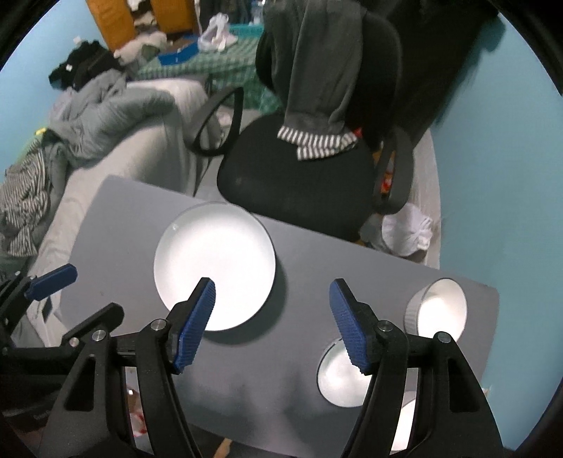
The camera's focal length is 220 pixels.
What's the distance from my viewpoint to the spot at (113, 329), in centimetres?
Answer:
10.0 cm
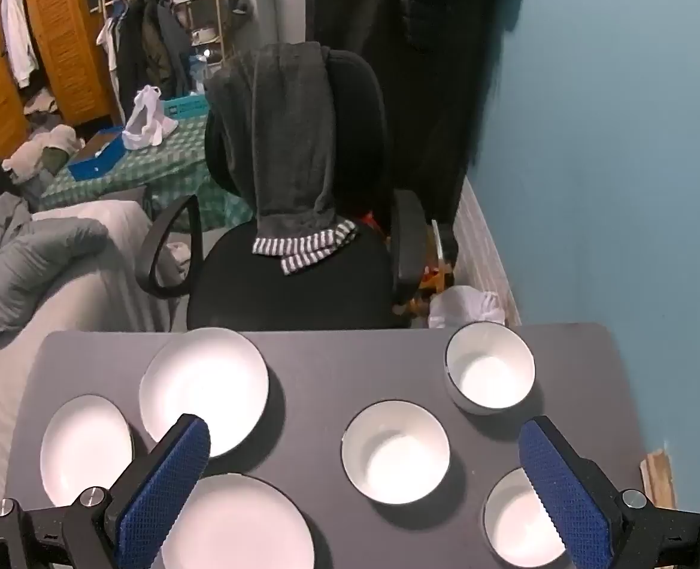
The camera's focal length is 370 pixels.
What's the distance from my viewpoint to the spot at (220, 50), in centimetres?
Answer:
175.8 cm
